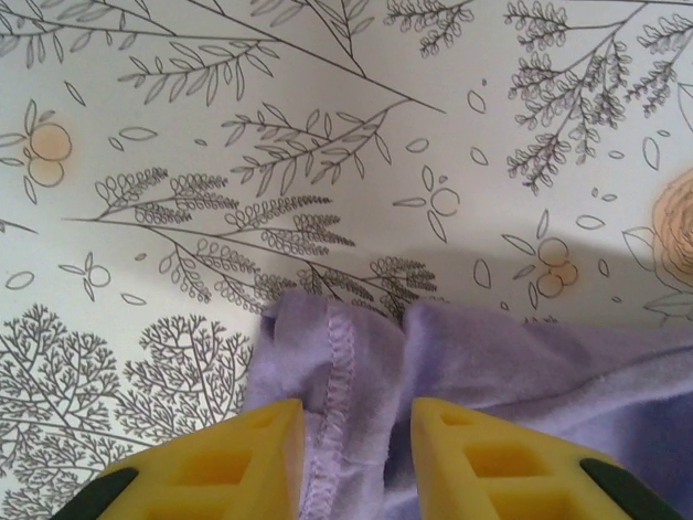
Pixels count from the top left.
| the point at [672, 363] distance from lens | 124 millimeters |
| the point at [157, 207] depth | 116 millimeters |
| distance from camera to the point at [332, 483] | 113 millimeters |
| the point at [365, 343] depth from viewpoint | 114 millimeters |
